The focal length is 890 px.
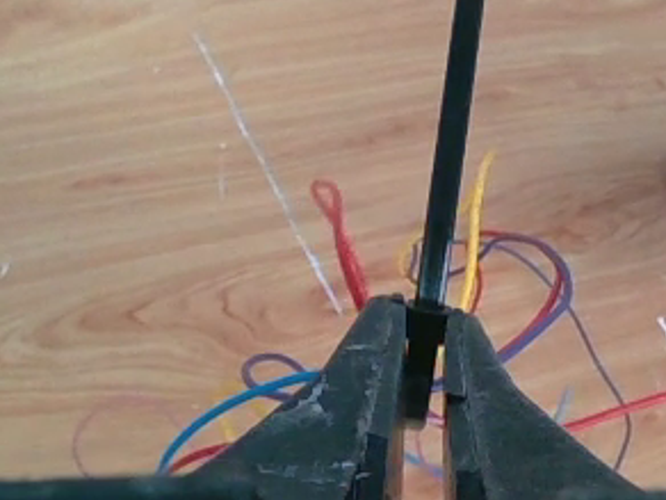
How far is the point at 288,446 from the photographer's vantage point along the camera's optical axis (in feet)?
0.29

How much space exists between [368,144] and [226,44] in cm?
9.1

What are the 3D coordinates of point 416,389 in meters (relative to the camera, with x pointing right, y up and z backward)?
(0.013, -0.021, -0.137)

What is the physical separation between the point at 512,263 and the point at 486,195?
0.131ft

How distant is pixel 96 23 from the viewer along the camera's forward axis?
461 millimetres

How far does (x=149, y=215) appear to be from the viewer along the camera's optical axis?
1.385 feet

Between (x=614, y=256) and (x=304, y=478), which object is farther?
(x=614, y=256)

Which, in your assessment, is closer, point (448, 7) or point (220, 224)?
point (220, 224)

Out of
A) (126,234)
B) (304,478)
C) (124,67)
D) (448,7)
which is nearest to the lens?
(304,478)

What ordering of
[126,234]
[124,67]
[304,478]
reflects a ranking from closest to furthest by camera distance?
[304,478] < [126,234] < [124,67]

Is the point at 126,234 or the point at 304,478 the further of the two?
the point at 126,234

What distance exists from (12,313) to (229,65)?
0.542ft

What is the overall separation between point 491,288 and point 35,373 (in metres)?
0.21

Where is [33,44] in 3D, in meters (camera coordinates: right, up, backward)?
(-0.146, 0.101, -0.449)

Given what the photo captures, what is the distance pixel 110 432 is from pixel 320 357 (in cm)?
9.4

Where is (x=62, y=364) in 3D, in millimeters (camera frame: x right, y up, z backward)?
(-112, -47, -386)

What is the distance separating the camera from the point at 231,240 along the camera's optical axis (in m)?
0.42

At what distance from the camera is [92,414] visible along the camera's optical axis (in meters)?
0.38

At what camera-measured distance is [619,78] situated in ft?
1.70

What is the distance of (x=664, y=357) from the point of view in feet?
1.45

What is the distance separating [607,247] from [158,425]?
0.802ft

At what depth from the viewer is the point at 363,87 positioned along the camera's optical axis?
0.48 meters

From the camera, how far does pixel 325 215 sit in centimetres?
43.9
